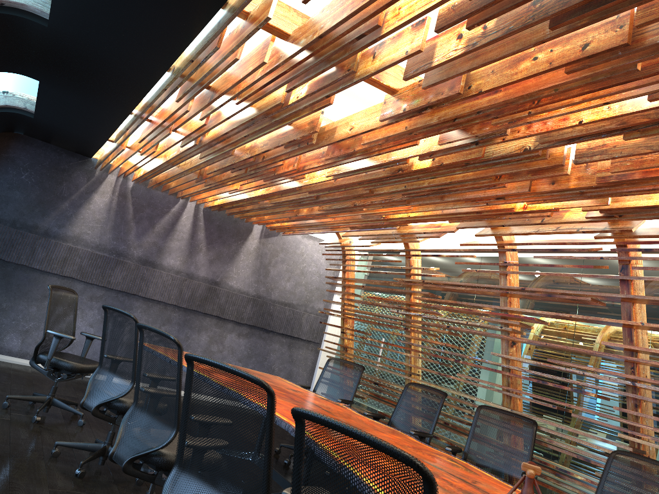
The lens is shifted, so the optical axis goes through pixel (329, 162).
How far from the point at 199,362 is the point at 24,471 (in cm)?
253

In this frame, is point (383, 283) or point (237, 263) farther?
point (237, 263)

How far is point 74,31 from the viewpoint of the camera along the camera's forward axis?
410 cm

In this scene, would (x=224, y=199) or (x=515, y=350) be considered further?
(x=224, y=199)

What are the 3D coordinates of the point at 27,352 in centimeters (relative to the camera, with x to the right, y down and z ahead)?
(-426, 269, 795)

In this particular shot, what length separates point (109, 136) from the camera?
22.5 feet

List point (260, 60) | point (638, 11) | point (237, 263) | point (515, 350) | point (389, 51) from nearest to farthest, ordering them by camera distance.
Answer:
point (638, 11)
point (389, 51)
point (260, 60)
point (515, 350)
point (237, 263)

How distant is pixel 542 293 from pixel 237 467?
3.85 metres

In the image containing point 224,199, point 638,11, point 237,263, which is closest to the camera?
point 638,11

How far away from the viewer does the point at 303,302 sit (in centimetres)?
1010

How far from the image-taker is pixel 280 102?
403cm

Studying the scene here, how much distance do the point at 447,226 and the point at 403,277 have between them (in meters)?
3.07

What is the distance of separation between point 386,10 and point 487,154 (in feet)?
5.32

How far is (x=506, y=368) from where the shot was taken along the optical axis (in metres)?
5.76

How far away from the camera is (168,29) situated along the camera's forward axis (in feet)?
12.0

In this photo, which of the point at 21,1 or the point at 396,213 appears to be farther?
the point at 396,213

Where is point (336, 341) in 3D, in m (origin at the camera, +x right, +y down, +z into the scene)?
(0.13, 3.24, 10.23)

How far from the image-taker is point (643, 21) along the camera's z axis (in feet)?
7.38

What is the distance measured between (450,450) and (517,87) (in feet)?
11.4

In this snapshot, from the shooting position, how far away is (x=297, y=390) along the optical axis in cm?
613

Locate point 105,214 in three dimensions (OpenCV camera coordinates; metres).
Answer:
(-3.46, 0.80, 8.70)

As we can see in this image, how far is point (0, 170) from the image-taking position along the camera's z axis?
26.6 feet

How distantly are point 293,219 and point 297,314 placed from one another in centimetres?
250
